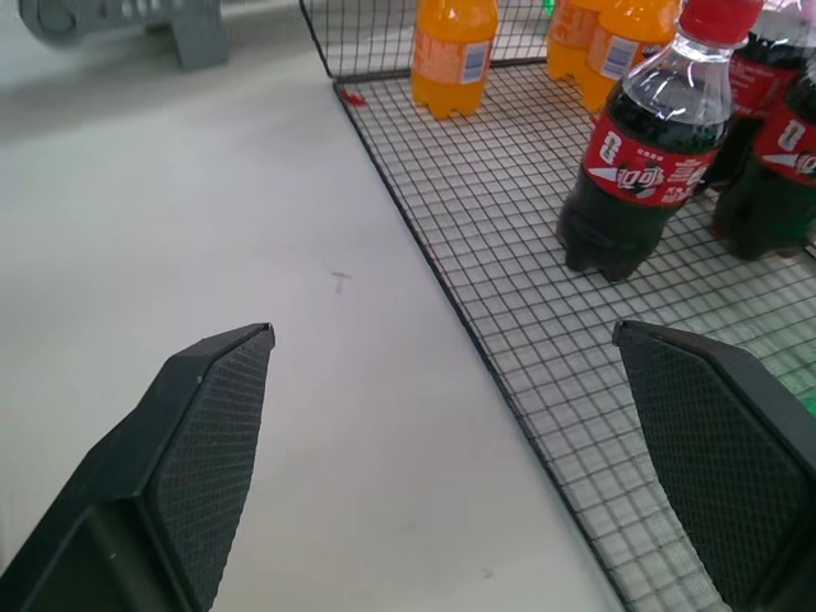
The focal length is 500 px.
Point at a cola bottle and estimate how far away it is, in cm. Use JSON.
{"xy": [639, 166], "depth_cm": 25.9}
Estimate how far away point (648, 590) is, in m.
0.205
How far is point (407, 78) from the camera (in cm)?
46.3
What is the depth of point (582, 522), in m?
0.221
